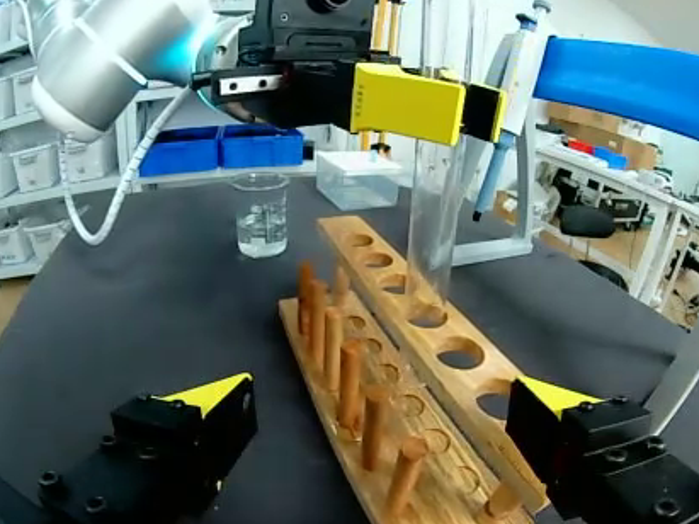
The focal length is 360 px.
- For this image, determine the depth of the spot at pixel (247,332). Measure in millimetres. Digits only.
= 284
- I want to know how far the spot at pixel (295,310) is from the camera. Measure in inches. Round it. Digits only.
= 11
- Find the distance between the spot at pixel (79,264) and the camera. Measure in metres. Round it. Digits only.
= 0.36
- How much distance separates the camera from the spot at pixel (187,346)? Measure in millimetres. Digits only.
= 261
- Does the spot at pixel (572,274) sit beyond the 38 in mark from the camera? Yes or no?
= no
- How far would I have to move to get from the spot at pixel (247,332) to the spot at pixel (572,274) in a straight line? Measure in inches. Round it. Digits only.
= 15
